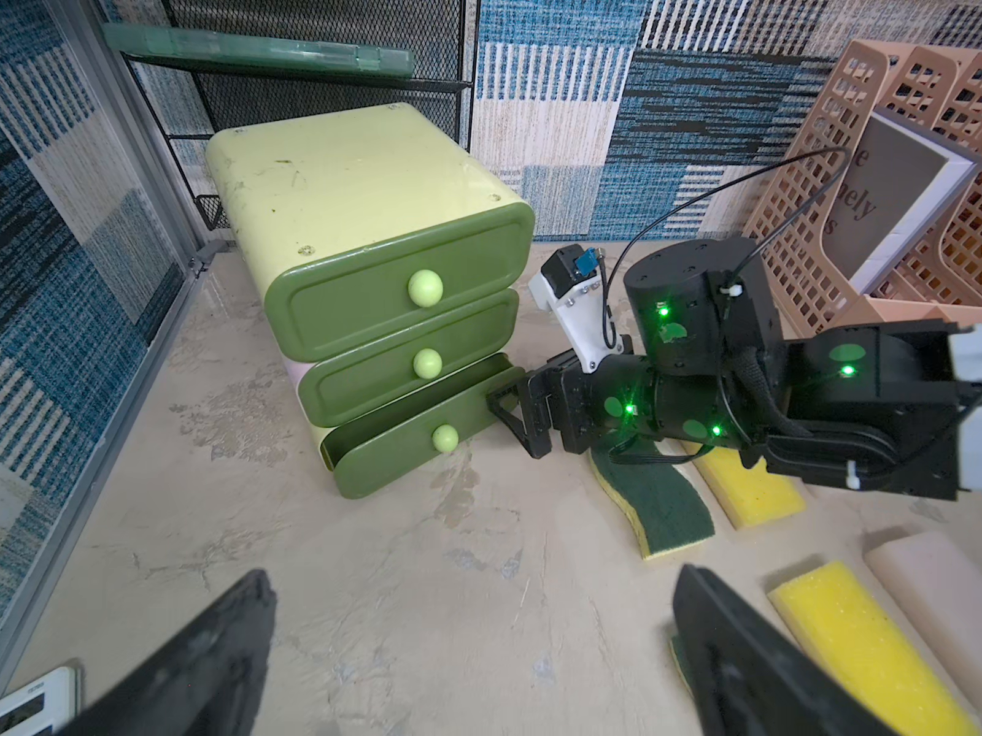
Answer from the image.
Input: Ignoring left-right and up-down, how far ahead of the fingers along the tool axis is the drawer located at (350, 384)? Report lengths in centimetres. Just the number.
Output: 20.9
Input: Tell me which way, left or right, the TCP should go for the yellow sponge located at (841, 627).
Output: right
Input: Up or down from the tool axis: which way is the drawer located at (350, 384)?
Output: down
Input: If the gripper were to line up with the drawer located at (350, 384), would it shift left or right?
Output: left
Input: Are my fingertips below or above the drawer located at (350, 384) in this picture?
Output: below
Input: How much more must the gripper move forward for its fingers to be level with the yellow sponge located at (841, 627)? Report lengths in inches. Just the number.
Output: 5.3
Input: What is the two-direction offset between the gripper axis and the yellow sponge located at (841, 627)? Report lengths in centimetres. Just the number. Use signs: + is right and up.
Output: 28.1, -23.2
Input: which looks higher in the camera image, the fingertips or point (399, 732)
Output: the fingertips
